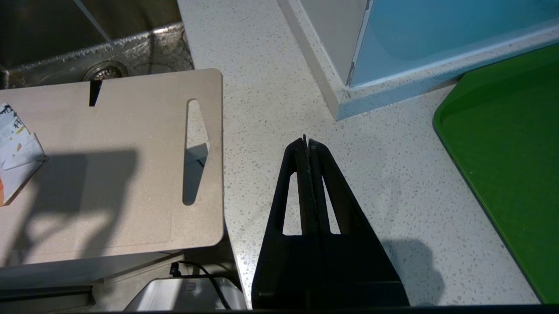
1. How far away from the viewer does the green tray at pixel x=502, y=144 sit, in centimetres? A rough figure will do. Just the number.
35
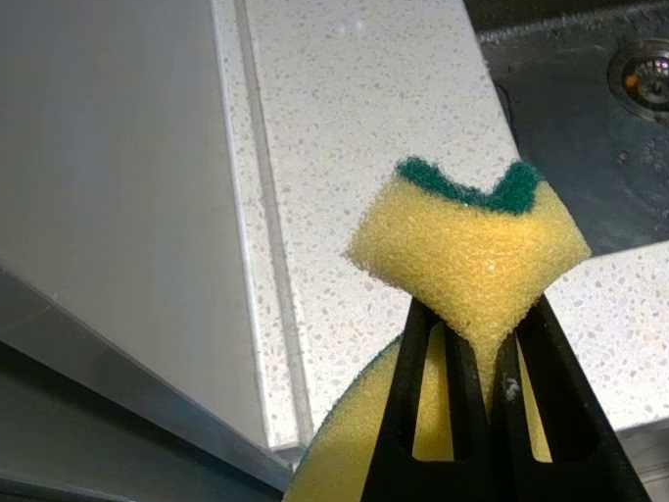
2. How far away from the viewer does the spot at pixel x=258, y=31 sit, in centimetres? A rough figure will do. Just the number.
46
